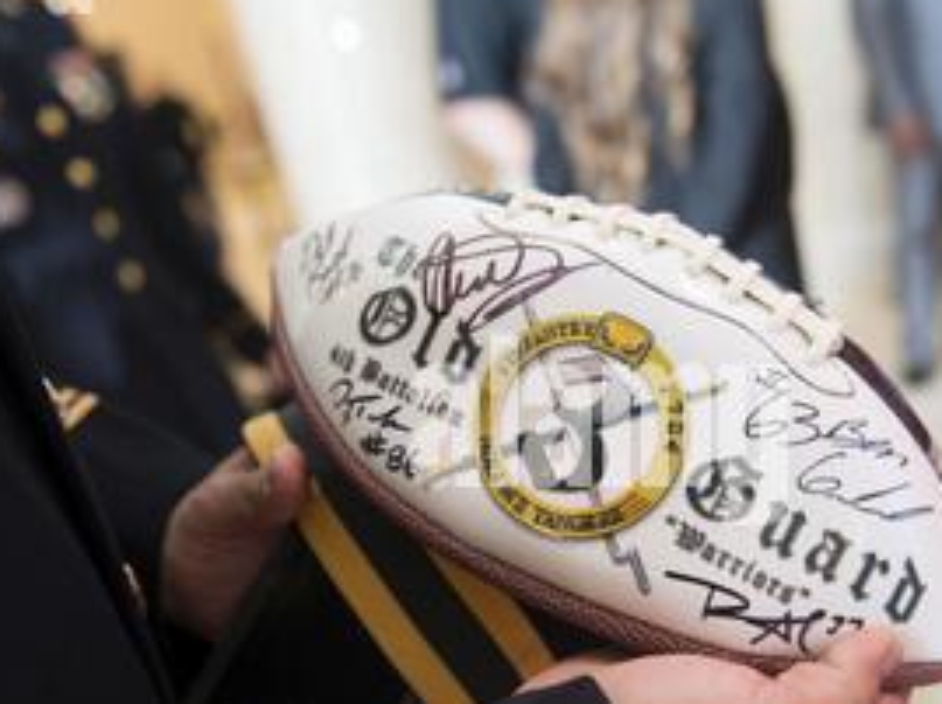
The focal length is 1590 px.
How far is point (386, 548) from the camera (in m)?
0.60
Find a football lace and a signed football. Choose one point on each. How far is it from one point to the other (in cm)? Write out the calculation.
Football lace: at (698, 260), depth ≈ 55.2 cm
Signed football: at (628, 432), depth ≈ 53.7 cm
Gap across the image ≈ 6.5 cm
Depth gap = 55.2 − 53.7 = 1.5 cm
Total distance = √(gap across the image² + depth gap²) = √(6.5² + 1.5²) = 6.7 cm
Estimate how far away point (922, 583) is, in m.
0.55
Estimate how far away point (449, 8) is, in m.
0.82
